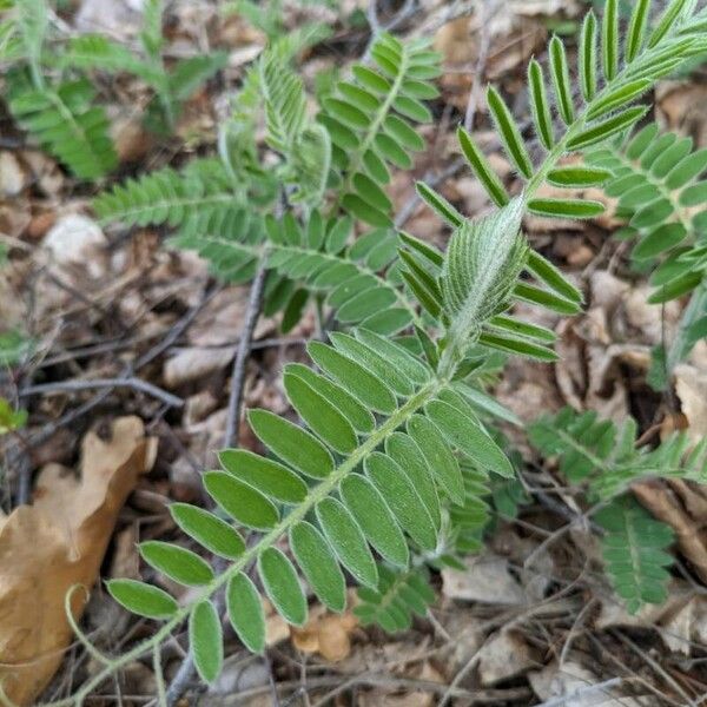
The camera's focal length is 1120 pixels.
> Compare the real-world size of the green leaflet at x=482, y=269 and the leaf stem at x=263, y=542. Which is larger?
It'd be the leaf stem.
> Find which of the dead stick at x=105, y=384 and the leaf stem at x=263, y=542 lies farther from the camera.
The dead stick, by depth.
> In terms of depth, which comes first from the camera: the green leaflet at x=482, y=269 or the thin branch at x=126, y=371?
The green leaflet.
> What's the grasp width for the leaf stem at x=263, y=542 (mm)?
Maybe 3 mm.
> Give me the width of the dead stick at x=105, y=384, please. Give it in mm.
My estimate is 3 mm.
